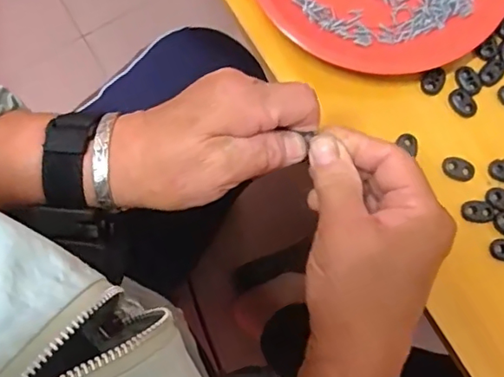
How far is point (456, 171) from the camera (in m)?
0.372
